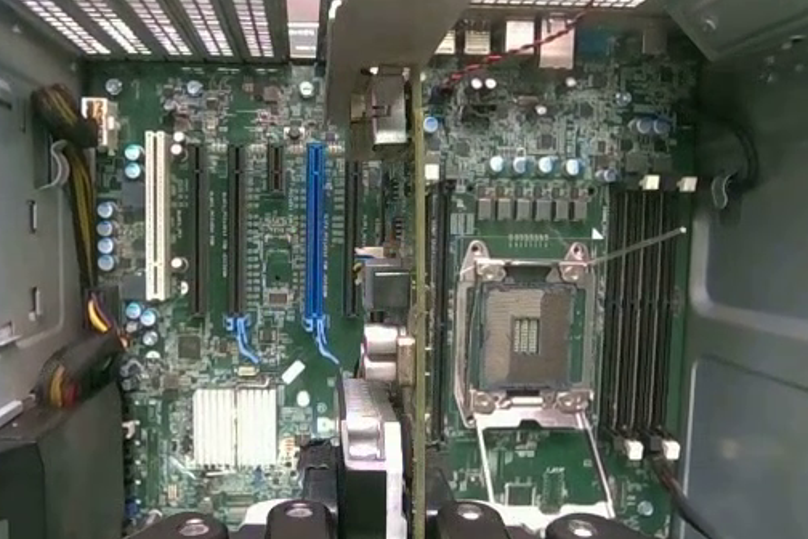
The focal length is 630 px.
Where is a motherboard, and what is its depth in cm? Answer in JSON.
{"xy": [241, 214], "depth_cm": 33.3}
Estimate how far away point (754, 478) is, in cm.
29.7
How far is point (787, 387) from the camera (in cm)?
27.7
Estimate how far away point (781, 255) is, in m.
0.282
